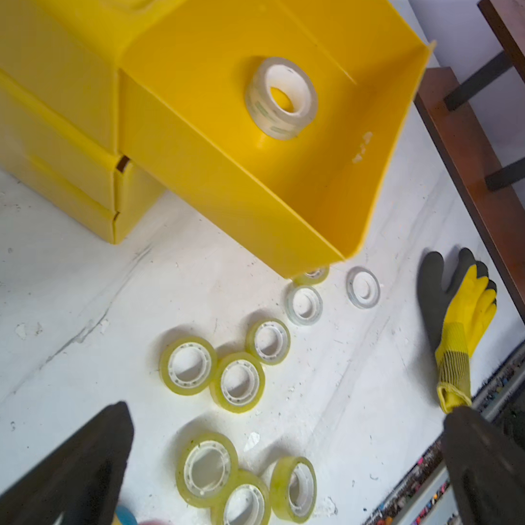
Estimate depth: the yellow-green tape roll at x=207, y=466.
About 280 millimeters from the camera.
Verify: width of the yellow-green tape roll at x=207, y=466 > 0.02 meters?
yes
